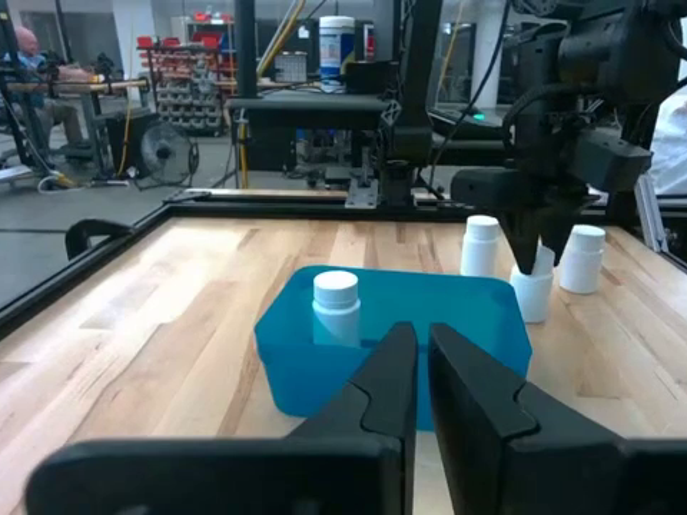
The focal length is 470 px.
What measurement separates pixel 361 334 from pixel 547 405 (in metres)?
0.374

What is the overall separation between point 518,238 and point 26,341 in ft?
1.555

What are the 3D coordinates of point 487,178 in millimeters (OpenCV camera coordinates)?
(118, -65, 371)

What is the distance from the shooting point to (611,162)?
0.339 meters

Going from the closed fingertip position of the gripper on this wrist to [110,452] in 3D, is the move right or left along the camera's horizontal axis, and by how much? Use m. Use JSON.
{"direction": "left", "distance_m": 0.036}

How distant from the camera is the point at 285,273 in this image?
1.964 ft

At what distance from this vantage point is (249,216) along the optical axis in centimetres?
81.6

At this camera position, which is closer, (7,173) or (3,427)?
(3,427)

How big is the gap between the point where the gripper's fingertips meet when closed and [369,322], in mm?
323

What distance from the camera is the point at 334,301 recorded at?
0.374 m

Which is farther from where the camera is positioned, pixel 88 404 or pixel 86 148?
pixel 86 148

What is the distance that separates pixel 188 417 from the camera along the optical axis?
0.358 metres

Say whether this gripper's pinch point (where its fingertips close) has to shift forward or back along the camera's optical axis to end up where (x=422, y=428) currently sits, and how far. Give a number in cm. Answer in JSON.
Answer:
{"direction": "forward", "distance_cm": 22.6}

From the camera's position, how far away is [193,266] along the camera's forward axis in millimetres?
620

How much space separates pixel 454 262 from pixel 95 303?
43.9cm

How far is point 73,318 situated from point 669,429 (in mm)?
556

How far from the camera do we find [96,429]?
34.9cm

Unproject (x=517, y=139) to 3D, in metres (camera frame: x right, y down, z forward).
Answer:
(0.152, -0.103, 0.394)

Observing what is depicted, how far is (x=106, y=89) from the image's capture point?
358.4 cm

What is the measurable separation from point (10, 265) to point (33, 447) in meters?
2.575

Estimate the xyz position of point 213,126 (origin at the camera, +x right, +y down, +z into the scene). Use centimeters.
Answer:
(-106.4, -108.6, 394.2)

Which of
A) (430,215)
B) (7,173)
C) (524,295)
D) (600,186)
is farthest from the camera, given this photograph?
(7,173)

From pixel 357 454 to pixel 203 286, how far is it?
55.7 centimetres

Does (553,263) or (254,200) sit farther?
(254,200)

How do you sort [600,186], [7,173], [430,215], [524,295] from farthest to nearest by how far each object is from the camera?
1. [7,173]
2. [430,215]
3. [524,295]
4. [600,186]

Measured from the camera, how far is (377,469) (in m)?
0.034

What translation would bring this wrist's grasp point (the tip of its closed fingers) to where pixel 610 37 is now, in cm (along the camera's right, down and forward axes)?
(16.1, -16.9, 19.0)
